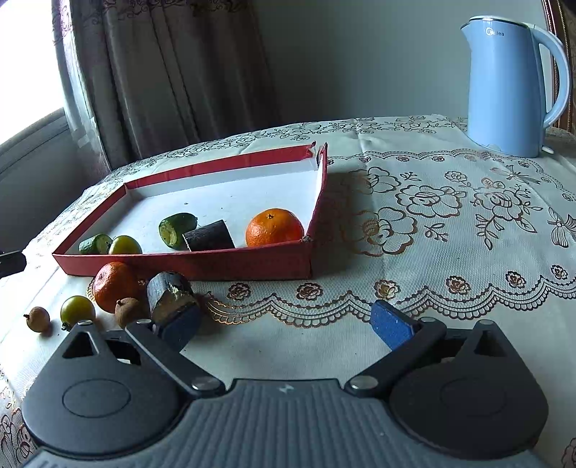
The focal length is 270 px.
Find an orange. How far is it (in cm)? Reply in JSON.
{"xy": [277, 225], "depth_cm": 19.0}
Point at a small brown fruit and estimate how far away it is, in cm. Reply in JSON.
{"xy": [130, 309], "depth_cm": 16.7}
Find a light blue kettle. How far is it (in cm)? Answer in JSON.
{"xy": [496, 99], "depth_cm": 27.6}
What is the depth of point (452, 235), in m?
0.192
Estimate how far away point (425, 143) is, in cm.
36.2
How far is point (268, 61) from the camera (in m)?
1.087
